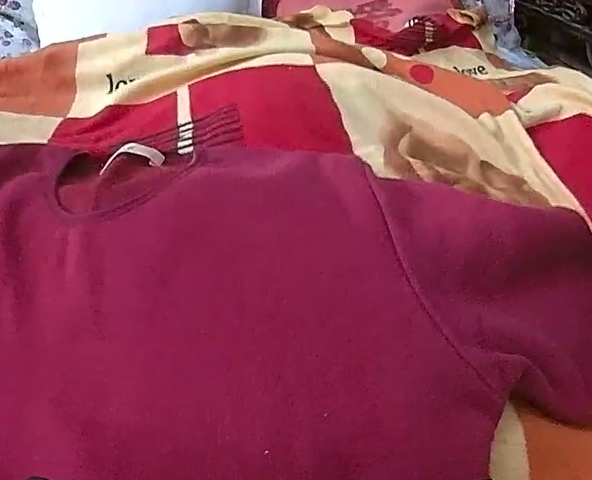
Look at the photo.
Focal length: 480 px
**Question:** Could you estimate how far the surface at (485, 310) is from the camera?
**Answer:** 207 millimeters

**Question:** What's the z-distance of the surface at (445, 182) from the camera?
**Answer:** 353 millimeters

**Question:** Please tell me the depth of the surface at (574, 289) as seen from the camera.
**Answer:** 236 millimeters

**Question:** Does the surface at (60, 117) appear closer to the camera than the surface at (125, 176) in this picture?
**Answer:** no

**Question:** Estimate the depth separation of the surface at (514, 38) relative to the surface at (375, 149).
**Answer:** 580 millimeters

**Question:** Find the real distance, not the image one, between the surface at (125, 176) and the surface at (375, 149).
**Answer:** 189 millimeters

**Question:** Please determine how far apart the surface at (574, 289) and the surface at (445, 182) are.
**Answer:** 142 millimeters

